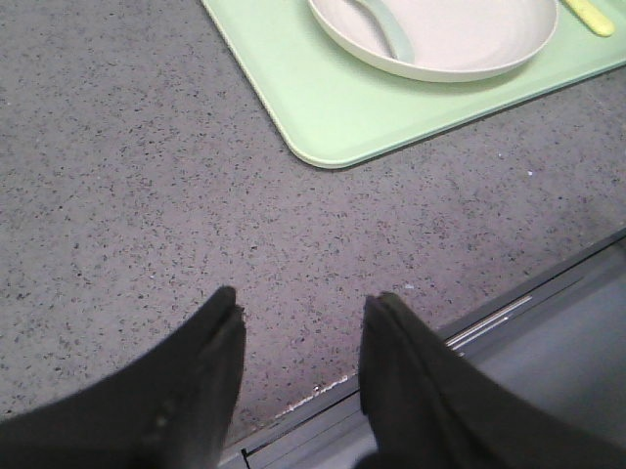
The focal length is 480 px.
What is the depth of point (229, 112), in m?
0.368
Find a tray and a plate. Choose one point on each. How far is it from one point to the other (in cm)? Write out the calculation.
Tray: at (339, 111), depth ≈ 37.4 cm
Plate: at (418, 39), depth ≈ 42.4 cm
Offset across the image ≈ 10.3 cm
Depth offset = 42.4 - 37.4 = 5.0 cm
Total distance = √(offset across the image² + depth offset²) = √(10.3² + 5.0²) = 11.4 cm
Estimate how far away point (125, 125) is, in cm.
35.4
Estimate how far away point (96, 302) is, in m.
0.281
